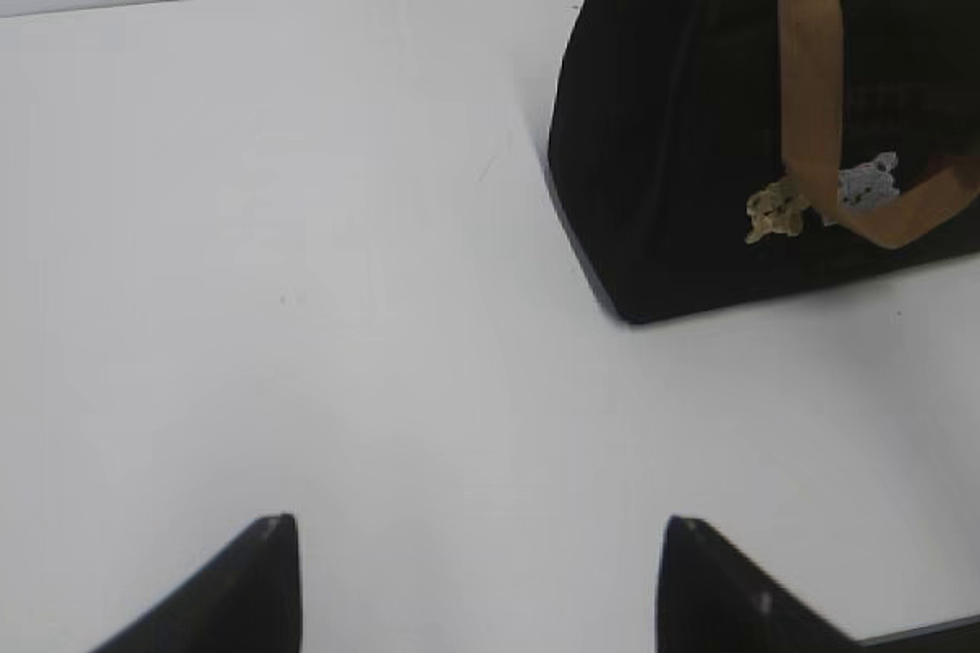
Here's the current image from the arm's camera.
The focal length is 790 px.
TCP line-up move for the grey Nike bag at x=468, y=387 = Not in the image
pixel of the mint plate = Not in this picture
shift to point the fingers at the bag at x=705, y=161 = Right 3.9 in, then up 1.4 in
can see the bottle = NO
